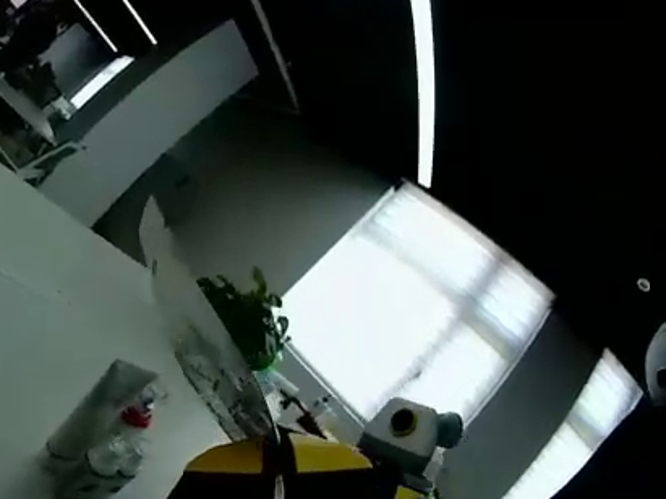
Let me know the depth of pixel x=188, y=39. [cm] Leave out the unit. 259.1
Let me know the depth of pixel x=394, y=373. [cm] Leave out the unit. 246.1
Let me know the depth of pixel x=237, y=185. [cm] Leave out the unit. 342.1
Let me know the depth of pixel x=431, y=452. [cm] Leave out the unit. 25.3
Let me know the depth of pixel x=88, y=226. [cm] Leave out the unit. 267.7
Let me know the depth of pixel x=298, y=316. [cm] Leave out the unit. 276.6
